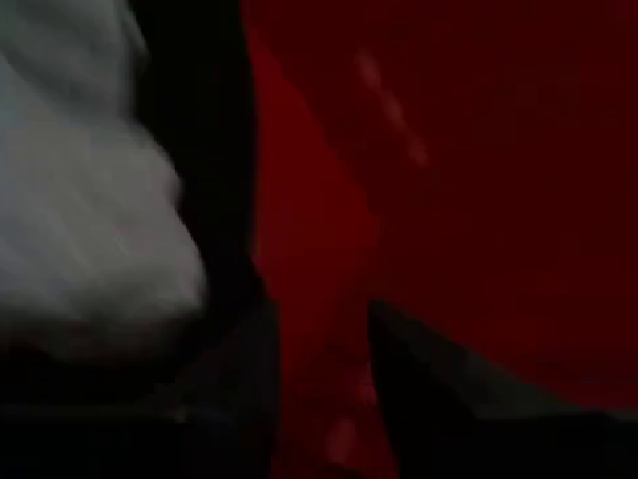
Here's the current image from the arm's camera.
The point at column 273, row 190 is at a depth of 27.4 cm.
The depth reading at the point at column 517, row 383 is 6.7 cm.
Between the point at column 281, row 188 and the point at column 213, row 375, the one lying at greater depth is the point at column 281, row 188.
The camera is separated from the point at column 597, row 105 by 23.0 cm.
